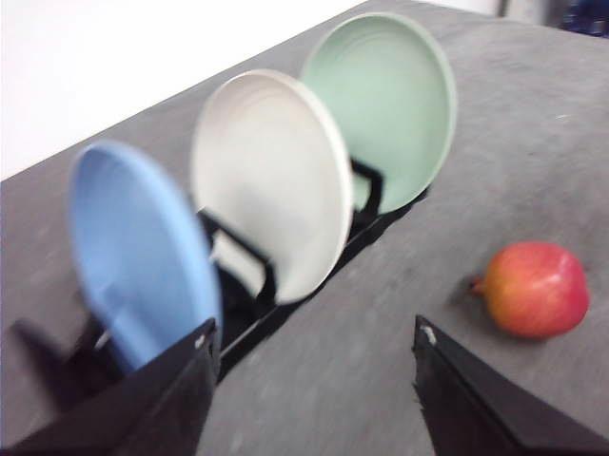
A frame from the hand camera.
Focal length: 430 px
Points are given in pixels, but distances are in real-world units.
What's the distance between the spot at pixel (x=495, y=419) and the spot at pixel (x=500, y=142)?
about 56.6 cm

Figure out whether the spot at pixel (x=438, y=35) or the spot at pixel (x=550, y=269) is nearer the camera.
the spot at pixel (x=550, y=269)

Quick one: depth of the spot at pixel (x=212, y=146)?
about 44.1 cm

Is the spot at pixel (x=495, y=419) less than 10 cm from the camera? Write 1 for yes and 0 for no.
1

